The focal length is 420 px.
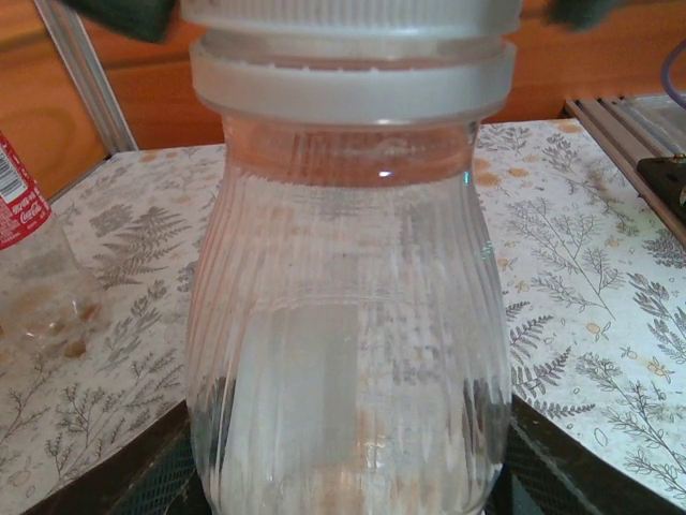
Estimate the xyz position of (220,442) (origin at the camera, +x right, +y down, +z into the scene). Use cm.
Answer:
(-1.9, 2.9, 6.5)

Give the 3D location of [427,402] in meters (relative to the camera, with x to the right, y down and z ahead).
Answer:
(0.013, 0.022, 0.064)

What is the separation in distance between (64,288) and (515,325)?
33.8cm

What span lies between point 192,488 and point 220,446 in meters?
0.010

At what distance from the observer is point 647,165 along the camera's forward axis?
16.55 inches

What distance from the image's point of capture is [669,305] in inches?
11.53

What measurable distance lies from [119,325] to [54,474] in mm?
125

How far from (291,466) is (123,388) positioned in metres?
0.286

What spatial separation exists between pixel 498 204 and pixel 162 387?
1.131 ft

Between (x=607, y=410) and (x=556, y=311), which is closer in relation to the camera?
(x=607, y=410)

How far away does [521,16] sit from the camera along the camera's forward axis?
548 millimetres

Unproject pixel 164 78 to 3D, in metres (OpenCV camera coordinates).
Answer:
(-0.287, -0.285, 0.665)

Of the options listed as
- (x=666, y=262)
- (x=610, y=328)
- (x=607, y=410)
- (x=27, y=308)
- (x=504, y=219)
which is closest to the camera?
(x=607, y=410)

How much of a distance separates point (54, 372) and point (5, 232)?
4.72 inches

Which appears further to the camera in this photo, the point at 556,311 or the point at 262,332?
the point at 556,311

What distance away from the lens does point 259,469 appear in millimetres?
62

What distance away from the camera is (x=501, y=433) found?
7.0cm

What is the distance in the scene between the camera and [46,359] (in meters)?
0.330

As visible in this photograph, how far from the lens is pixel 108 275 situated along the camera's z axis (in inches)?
16.22

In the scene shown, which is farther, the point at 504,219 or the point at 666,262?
the point at 504,219

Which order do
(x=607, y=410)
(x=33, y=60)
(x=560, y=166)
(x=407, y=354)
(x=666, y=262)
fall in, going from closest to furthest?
(x=407, y=354) → (x=607, y=410) → (x=666, y=262) → (x=560, y=166) → (x=33, y=60)

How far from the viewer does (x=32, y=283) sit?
0.292m

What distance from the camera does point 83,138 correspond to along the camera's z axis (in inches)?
26.83
